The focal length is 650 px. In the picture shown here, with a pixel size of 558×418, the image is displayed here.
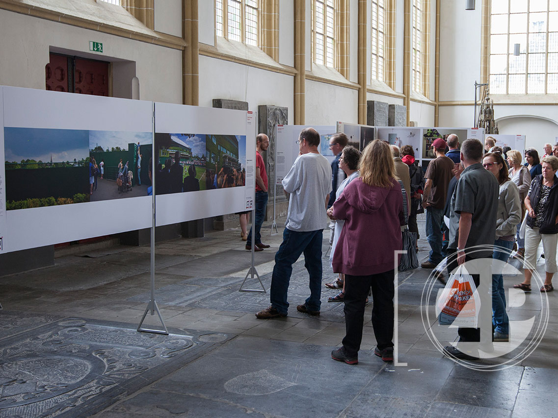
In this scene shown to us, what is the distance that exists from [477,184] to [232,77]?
9.29 m

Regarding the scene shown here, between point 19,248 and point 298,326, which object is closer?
point 19,248

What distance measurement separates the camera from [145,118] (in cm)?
566

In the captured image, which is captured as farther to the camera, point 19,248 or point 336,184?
point 336,184

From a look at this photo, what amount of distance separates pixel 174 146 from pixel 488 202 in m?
2.90

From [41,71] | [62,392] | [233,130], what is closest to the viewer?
[62,392]

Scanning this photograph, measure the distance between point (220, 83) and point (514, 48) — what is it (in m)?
19.8

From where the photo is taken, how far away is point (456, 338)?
5.36m

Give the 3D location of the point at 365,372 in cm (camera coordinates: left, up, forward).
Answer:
(-60, -114, 453)

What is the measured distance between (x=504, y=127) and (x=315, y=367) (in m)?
27.9

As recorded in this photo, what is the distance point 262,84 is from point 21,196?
10.4 meters

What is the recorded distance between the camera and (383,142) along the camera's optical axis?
4613 mm

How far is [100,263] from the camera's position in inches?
352

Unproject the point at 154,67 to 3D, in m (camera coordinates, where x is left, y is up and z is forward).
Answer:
(2.10, 2.40, 11.08)

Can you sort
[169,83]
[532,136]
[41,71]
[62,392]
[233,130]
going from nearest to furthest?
1. [62,392]
2. [233,130]
3. [41,71]
4. [169,83]
5. [532,136]

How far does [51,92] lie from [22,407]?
223 centimetres

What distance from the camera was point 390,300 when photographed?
185 inches

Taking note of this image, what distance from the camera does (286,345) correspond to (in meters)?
5.13

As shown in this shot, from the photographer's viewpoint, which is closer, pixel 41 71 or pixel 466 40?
pixel 41 71

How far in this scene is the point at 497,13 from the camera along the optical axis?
30056 millimetres

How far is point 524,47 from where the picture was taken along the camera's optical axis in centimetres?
2967

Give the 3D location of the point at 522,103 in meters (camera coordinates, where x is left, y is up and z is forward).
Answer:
(-10.98, 4.76, 29.30)

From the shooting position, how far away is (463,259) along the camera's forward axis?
4.72 metres
